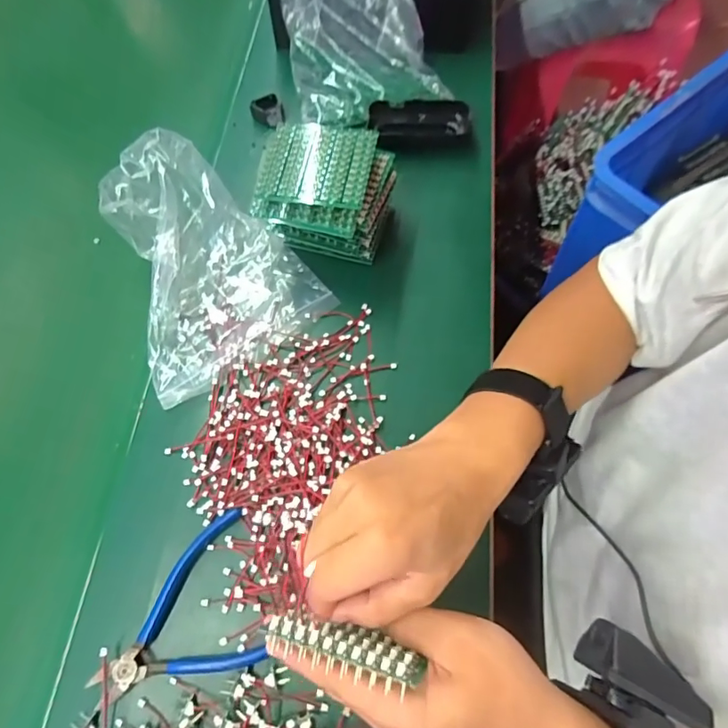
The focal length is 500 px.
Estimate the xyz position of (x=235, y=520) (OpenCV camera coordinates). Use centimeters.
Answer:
(-9.8, 11.9, 38.0)

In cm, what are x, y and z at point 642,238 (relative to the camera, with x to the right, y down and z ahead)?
(18.5, -8.3, 33.2)

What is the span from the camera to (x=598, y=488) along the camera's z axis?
437mm

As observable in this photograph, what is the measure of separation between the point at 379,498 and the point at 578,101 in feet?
5.564

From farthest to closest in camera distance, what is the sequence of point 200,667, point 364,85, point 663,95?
point 663,95 → point 364,85 → point 200,667

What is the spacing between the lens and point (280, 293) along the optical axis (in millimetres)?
463

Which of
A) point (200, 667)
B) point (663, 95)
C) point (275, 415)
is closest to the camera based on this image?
point (200, 667)

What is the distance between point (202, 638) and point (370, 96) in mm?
543

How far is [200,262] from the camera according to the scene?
0.476 metres

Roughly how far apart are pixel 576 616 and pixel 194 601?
0.332m

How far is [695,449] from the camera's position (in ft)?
1.061

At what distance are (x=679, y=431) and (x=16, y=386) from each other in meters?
0.944

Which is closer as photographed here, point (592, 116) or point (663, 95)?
point (663, 95)

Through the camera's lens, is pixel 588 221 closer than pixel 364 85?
No

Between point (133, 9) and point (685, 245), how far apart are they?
4.822 ft

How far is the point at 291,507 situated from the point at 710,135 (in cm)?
89.8

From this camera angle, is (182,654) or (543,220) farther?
(543,220)

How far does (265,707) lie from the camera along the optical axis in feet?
1.087

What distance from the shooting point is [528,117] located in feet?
4.002

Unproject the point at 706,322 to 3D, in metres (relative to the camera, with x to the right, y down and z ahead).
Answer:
(0.212, -0.026, 0.309)

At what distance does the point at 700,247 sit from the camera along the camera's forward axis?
0.302 meters

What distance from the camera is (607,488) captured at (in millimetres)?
427

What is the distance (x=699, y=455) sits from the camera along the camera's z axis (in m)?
0.316
